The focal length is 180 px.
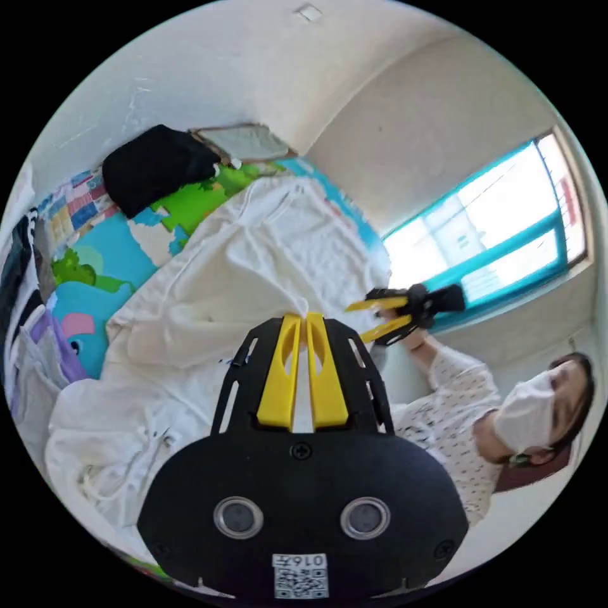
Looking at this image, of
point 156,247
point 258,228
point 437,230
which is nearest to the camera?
point 156,247

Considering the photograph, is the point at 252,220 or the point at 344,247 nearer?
the point at 252,220

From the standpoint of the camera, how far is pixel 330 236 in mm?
538

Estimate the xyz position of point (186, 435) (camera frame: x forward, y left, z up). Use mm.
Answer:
(196, 183, -195)

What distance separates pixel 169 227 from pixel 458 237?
2.12m

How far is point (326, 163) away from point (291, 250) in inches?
60.22

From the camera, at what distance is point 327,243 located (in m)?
0.53

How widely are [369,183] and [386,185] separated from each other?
0.15 m

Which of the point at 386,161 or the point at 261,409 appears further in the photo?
the point at 386,161

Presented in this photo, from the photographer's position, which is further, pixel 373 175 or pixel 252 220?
pixel 373 175

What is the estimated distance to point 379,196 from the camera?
1360mm

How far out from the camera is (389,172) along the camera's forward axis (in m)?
1.16

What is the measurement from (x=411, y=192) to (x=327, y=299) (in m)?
1.50

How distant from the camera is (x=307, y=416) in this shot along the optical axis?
1.063 ft

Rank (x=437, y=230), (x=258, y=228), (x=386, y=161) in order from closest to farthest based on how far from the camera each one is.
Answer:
(x=258, y=228) < (x=386, y=161) < (x=437, y=230)

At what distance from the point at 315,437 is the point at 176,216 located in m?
0.47

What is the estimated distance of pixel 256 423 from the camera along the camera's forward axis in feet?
0.20

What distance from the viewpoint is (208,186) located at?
381mm

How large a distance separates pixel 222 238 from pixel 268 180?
30.9 centimetres

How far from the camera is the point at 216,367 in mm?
276

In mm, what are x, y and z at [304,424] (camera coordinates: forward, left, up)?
(315, 2, -233)

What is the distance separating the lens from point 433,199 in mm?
1130

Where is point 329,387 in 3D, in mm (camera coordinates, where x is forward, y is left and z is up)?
(71, -10, -33)
